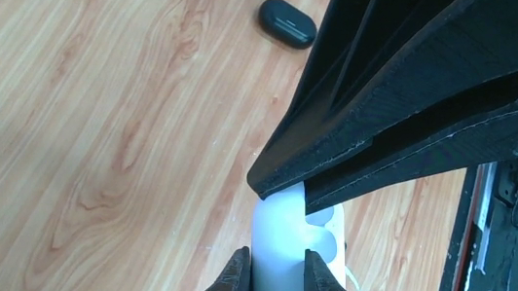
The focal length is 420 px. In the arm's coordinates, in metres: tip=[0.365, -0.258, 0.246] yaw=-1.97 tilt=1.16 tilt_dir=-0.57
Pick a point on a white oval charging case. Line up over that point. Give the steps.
White oval charging case: pixel (287, 232)
Spot straight below the gripper: (278, 258)
Offset right in the image ≈ -0.004 m
Offset up in the image ≈ 0.006 m
Image right, in the arm's axes = (cos(yaw), sin(yaw)) = (cos(-1.97), sin(-1.97)) = (-0.389, -0.921)
Image up, in the arm's axes = (-sin(yaw), cos(yaw)) = (0.921, -0.389)
Move = offset right * image right + offset up * image up = -0.004 * (-0.389, -0.921) + 0.006 * (0.921, -0.389) = (0.007, 0.001) m
New position = tip + move = (0.365, -0.258) + (0.007, 0.001) = (0.372, -0.257) m
Length of the move = sqrt(0.007^2 + 0.001^2) = 0.007 m
Already lined up (within 0.02 m)? 0.007 < 0.02, so yes
